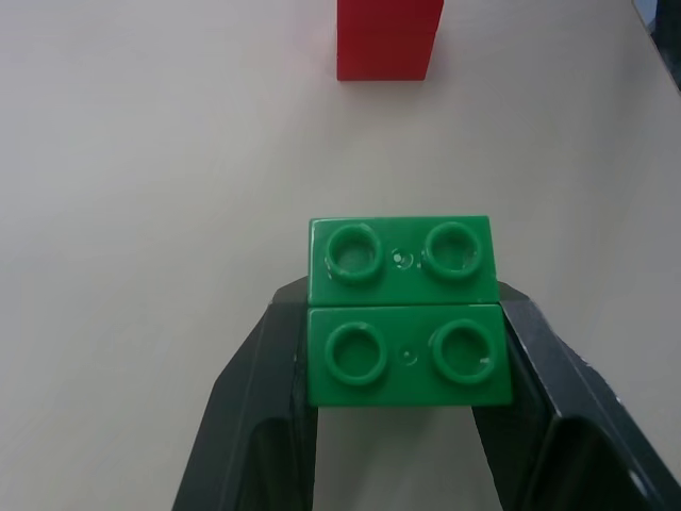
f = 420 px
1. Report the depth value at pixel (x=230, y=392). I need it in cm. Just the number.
6.2
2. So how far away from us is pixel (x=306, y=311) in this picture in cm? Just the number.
7.7
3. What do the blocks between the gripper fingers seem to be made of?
Shiny hard plastic
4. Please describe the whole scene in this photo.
A dark two-fingered gripper is holding two green blocks side by side, each with two hollow round studs, above a pale, plain surface. Part of a red block is visible at the top of the photo. A small dark area shows past the edge of the surface in the top right corner.
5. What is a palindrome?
A palindrome is a word or phrase that reads the same forwards and backwards, such as "level".
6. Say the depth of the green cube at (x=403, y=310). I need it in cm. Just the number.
7.3
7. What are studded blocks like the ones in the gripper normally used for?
Building toy models
